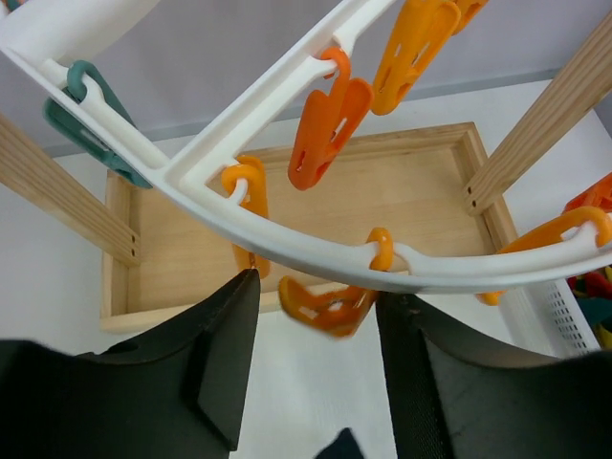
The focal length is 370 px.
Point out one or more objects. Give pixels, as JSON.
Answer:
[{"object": "orange clip", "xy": [325, 308]}, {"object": "white oval hanger", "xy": [316, 253]}]

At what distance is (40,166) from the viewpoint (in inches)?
13.46

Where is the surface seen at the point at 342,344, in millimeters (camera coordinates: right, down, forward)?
(43, 156, 507)

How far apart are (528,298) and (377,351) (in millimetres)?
232

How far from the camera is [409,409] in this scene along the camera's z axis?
0.324 ft

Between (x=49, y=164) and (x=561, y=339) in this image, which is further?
(x=561, y=339)

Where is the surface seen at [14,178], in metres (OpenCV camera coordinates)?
(-0.249, -0.043, 0.310)

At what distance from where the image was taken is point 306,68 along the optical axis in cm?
13.9

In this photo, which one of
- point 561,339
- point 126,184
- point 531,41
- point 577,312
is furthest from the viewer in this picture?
point 531,41

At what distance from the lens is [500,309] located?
0.525 m

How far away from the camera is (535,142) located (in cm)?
40.7

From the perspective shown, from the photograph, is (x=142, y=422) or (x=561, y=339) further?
(x=561, y=339)

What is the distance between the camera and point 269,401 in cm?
48.0

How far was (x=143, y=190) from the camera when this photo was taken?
1.932 feet

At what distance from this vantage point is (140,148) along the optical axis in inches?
4.91

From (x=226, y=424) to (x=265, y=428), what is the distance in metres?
0.411

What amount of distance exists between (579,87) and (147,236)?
0.558 m

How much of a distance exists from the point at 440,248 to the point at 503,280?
1.537ft
